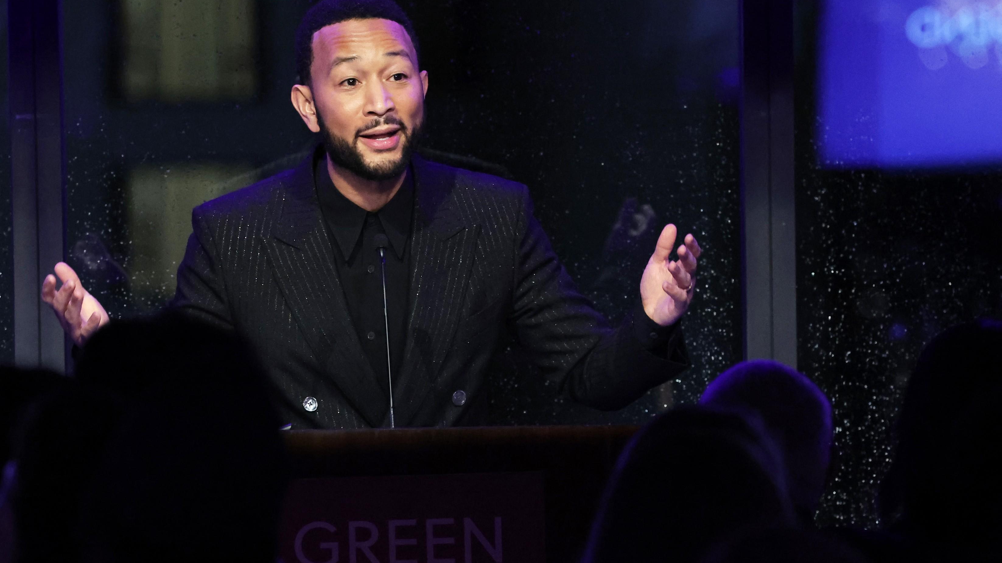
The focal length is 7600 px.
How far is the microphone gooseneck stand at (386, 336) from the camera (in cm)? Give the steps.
Edges: (382, 246), (393, 428)
Physical size: about 21.9 cm
Size in pixels = sqrt((393 - 382)^2 + (428 - 246)^2) = 182 px
Depth = focal length * physical size / size in pixels = 7600 * 21.9 / 182 = 914.5 cm
